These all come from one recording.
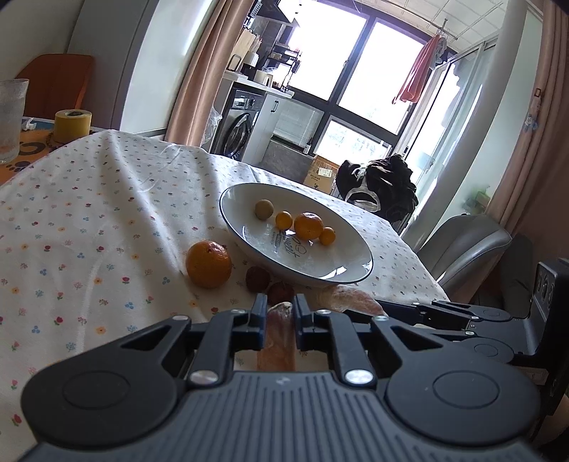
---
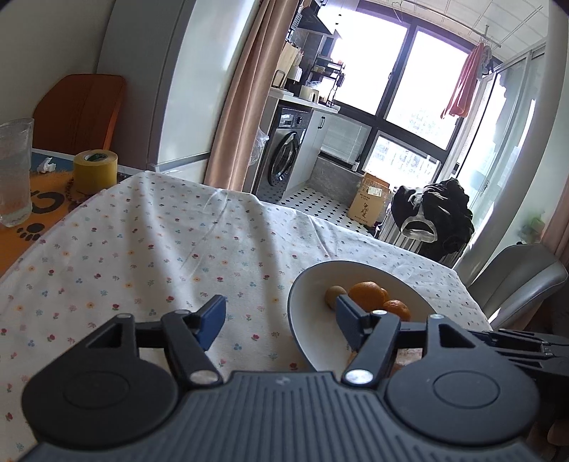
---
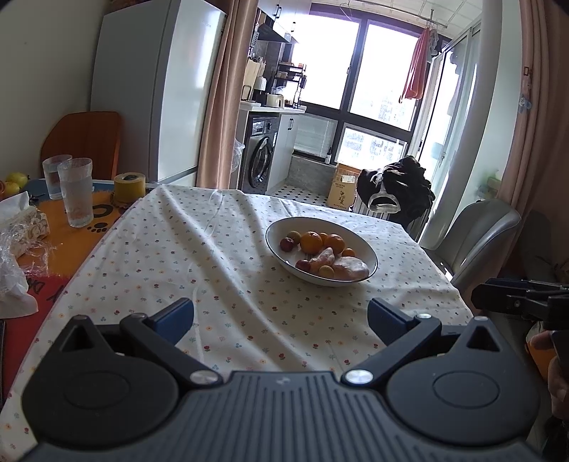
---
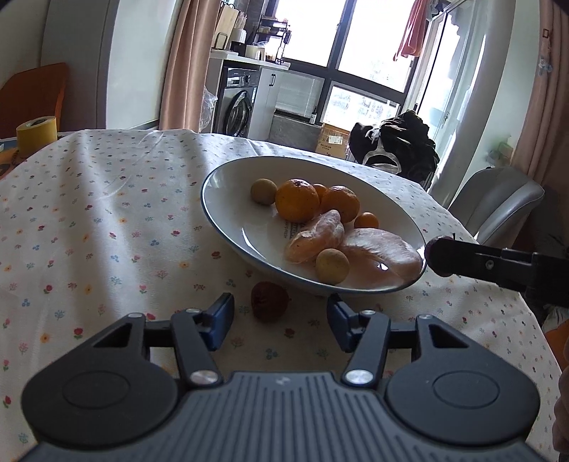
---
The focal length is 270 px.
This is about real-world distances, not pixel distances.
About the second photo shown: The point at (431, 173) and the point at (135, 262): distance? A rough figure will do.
2.9 m
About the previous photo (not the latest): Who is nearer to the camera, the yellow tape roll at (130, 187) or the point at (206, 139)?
the yellow tape roll at (130, 187)
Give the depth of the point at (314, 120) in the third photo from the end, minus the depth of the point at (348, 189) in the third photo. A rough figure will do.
-0.5 m
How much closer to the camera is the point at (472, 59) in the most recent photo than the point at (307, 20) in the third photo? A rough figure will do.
1.3 m
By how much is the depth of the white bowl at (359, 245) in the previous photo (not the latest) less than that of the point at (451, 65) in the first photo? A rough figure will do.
1.1 m
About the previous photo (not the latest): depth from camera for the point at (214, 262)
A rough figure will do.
0.4 m
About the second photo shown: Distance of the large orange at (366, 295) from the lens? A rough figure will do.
0.3 m
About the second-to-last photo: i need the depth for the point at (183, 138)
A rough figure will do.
1.1 m
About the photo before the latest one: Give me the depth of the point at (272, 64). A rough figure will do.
2.6 m
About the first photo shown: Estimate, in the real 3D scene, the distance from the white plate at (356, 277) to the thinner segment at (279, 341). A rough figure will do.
0.2 m
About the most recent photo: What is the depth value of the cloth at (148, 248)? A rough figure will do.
0.2 m
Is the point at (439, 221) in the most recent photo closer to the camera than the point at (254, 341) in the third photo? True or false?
false
